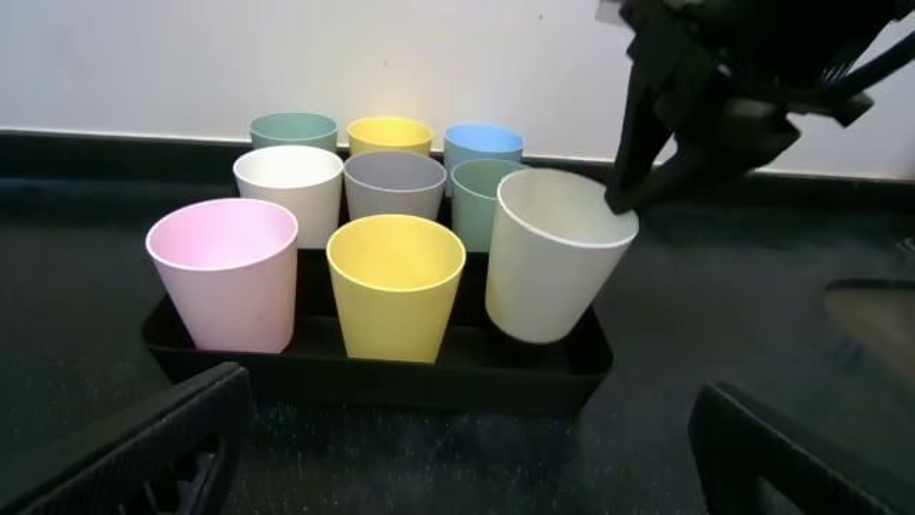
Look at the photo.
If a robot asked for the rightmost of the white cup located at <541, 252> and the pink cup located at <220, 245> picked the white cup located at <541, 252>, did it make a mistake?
No.
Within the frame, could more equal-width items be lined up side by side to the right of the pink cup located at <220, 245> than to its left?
Yes.
